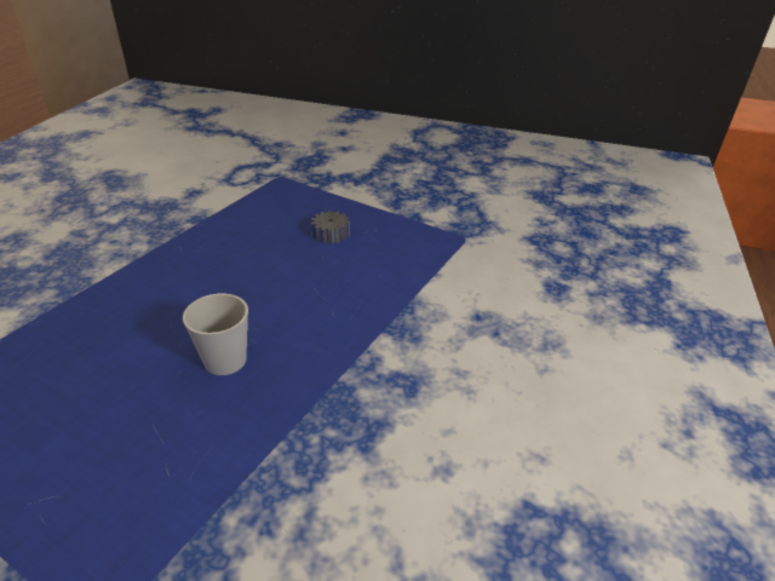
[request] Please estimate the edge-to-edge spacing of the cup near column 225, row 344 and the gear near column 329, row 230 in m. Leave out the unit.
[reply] 0.182
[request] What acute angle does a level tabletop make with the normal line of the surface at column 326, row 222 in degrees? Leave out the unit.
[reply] 90
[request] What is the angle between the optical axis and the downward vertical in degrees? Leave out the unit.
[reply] 52
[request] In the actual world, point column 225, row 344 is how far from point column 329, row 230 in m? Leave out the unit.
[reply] 0.224
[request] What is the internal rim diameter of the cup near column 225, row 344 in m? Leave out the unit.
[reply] 0.048
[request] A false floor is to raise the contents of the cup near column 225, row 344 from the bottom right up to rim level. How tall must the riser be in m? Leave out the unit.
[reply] 0.047
